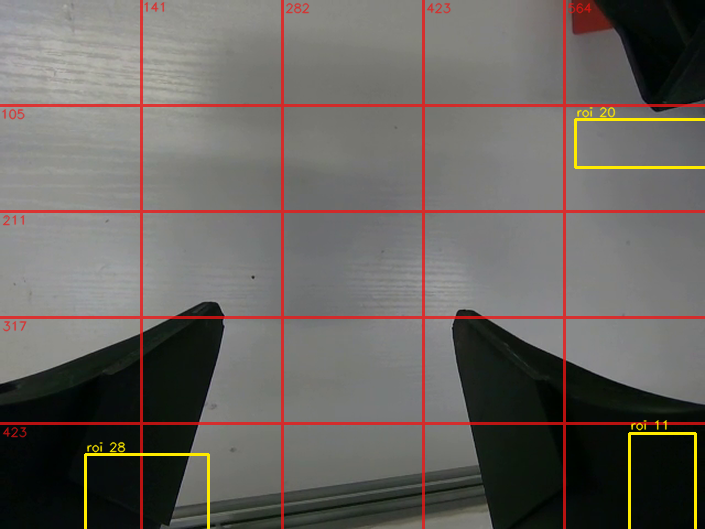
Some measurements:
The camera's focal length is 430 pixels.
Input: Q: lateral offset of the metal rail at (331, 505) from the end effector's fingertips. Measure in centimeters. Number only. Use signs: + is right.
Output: -1.0
